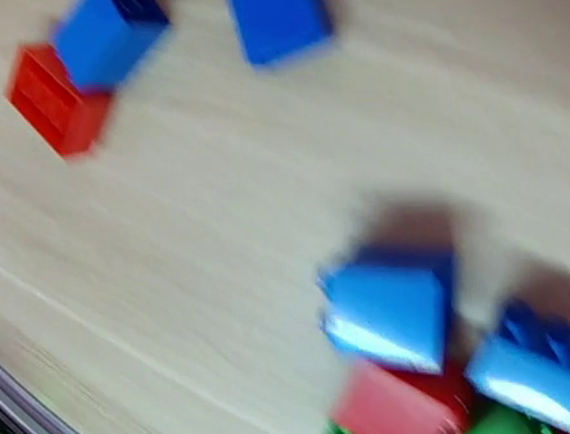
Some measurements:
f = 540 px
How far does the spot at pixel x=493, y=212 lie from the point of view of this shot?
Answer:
17.8cm
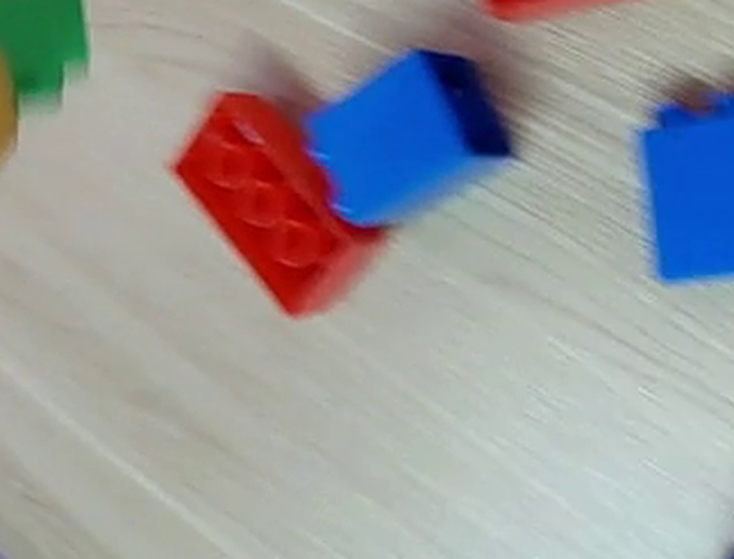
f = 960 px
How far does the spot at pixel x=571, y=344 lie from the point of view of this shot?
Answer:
25.6cm
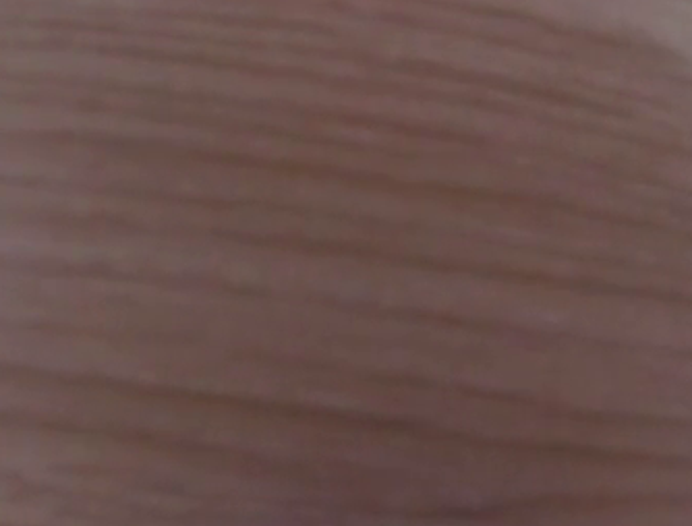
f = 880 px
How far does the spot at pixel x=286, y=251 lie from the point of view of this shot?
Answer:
6.5cm
